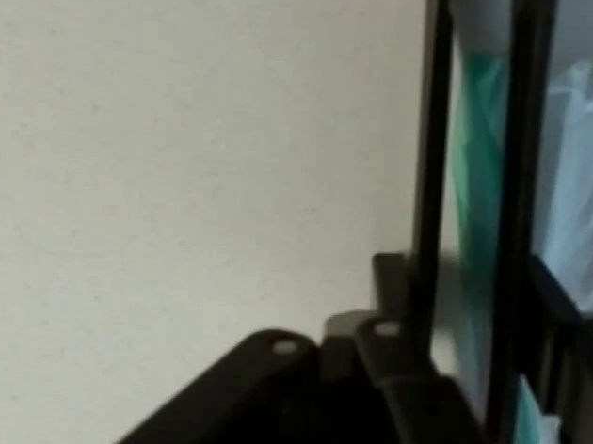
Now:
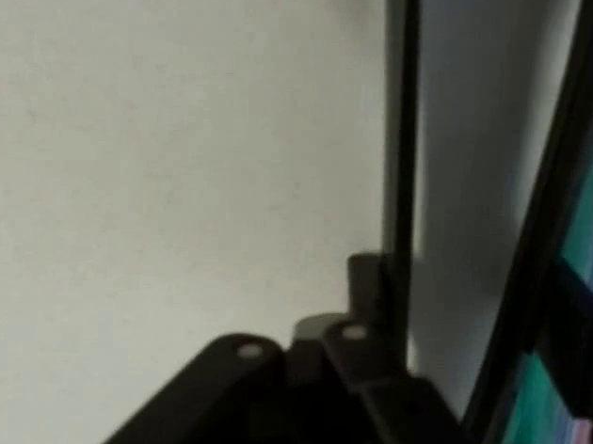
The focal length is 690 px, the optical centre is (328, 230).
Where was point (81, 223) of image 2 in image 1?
[128, 212]
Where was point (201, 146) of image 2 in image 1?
[240, 145]
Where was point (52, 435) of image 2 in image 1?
[91, 412]
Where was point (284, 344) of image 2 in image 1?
[317, 340]
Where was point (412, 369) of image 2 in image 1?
[439, 367]
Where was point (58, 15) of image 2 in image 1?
[118, 21]
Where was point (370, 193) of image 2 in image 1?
[398, 197]
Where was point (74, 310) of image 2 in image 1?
[118, 294]
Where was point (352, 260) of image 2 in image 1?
[376, 258]
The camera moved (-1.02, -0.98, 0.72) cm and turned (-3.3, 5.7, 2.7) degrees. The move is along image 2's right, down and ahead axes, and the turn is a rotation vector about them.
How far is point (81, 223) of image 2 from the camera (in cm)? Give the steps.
Match in image 1: (128, 212)
Lens distortion: small
With the camera's turn undone = (128, 212) rotated by (3.3, -5.7, -2.7) degrees = (49, 182)
Disparity in y = 182 - 223 = -41 px
Pixels from centre = 182 - 230 = -48 px
Depth = (focal length * move down - pixels from centre * move ahead) / disparity = (690 * (-0.98) - (-48) * 0.72) / (-41) = (-676.2 - (-34.56)) / (-41) = -641.64 / (-41) = 15.6 cm
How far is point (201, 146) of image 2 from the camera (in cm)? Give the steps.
Match in image 1: (240, 145)
Lens distortion: small
With the camera's turn undone = (240, 145) rotated by (3.3, -5.7, -2.7) degrees = (163, 108)
Disparity in x = 163 - 201 = -38 px
Pixels from centre = 163 - 328 = -165 px
Depth = (focal length * move right - pixels from centre * move ahead) / disparity = (690 * (-1.02) - (-165) * 0.72) / (-38) = (-703.8 - (-118.8)) / (-38) = -585 / (-38) = 15.4 cm
